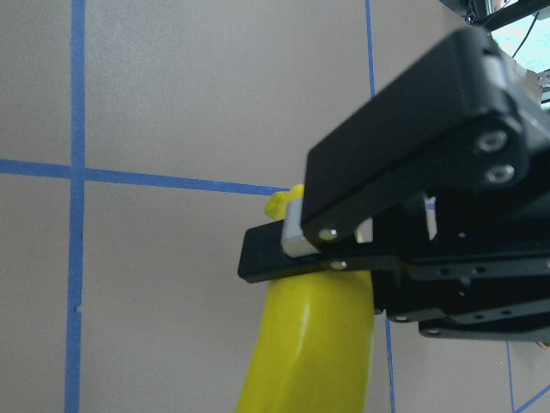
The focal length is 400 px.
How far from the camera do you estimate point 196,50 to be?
39.2 cm

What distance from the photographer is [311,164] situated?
0.13m

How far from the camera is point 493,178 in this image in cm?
9.1

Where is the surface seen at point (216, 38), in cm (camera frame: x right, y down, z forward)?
(-6.0, -17.4, 40.9)

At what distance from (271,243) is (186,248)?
221 millimetres

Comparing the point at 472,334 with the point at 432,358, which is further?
the point at 432,358

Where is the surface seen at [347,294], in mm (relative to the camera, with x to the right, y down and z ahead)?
(28, 33, 152)

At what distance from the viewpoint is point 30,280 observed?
28.1cm

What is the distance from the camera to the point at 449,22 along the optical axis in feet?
2.54

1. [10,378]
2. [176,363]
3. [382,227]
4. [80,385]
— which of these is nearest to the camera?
[382,227]

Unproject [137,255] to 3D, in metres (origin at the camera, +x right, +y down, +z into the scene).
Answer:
(-0.115, 0.039, 0.332)

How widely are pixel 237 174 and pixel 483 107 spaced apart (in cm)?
33.9

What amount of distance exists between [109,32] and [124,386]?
29.1 centimetres

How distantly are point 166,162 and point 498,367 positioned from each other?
29.02 inches

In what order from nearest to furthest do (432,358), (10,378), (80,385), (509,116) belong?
(509,116) → (10,378) → (80,385) → (432,358)

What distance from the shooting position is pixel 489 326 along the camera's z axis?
0.511ft

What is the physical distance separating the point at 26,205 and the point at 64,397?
0.463 feet

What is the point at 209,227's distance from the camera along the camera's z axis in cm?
38.0

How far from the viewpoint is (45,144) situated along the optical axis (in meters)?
0.30

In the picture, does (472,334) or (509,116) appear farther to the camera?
(472,334)

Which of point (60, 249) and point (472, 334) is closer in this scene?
point (472, 334)

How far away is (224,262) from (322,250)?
260 mm

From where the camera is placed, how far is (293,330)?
0.474ft
